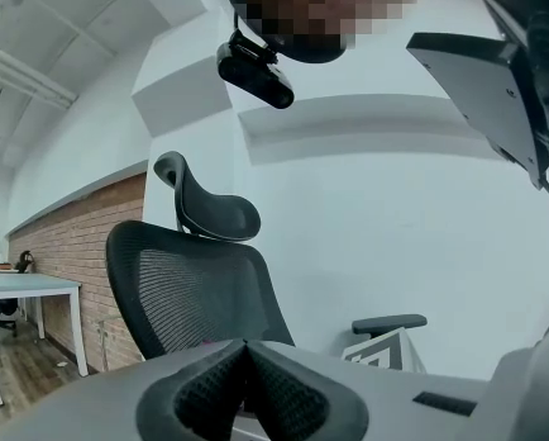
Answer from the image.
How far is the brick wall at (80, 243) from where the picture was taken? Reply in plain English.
From the viewpoint of this photo, the brick wall at (80, 243) is 1.021 m away.
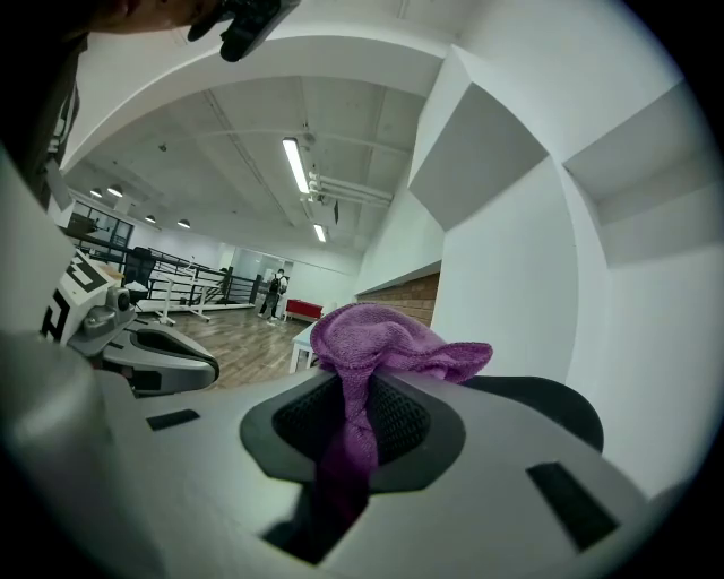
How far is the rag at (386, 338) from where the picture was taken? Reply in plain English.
From the viewpoint of this photo, the rag at (386, 338) is 0.104 m away.
